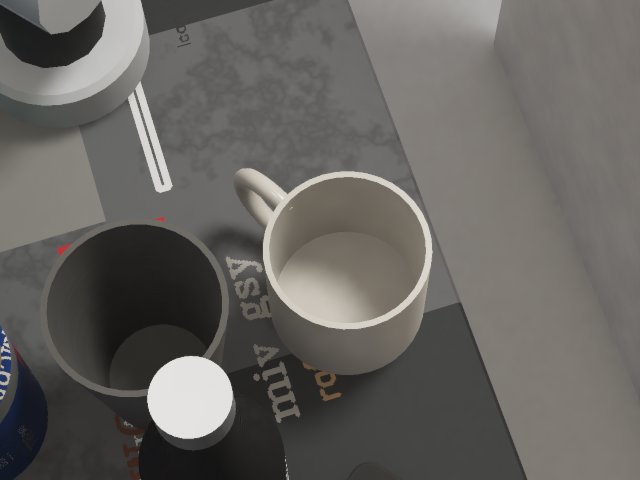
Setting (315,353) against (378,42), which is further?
(378,42)

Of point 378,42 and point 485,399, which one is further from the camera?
point 378,42

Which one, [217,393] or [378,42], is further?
[378,42]

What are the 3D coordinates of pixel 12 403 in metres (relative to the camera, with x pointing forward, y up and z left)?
(0.681, -0.075, 0.140)

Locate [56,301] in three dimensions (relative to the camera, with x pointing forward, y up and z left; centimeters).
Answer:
(67.9, -2.8, 12.0)

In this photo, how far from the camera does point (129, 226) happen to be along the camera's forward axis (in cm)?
68.2

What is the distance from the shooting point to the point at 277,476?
605 mm

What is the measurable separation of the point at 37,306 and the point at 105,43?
0.476 feet

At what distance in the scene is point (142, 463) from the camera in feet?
1.983

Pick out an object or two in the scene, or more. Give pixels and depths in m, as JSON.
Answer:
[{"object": "mug", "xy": [341, 267], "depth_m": 0.785}, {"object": "cup", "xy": [133, 309], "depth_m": 0.753}]

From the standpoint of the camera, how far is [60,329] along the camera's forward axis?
26.94 inches

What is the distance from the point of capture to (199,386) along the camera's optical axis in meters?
0.527

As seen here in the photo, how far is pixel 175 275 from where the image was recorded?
72.0 centimetres

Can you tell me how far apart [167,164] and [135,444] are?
156 millimetres

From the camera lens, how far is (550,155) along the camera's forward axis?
1.616m

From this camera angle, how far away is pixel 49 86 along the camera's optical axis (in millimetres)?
792

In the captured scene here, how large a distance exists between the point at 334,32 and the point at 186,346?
201mm

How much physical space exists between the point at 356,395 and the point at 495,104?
3.182ft
